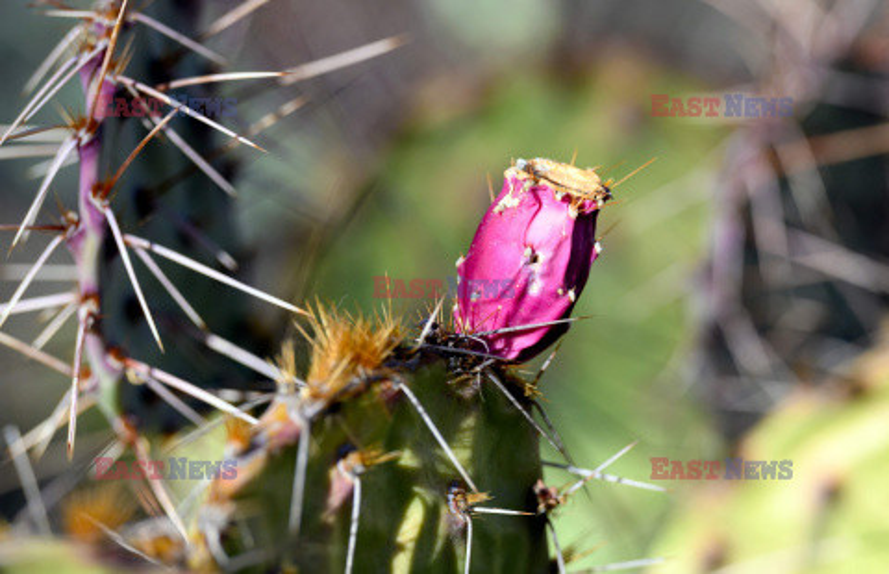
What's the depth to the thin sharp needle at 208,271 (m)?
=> 0.293 meters
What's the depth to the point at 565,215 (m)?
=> 0.245 meters
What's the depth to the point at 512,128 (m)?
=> 0.419 meters
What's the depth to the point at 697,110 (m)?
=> 0.424 meters
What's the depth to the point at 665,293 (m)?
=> 0.417 meters
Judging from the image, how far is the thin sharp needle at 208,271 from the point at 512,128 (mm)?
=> 150 millimeters
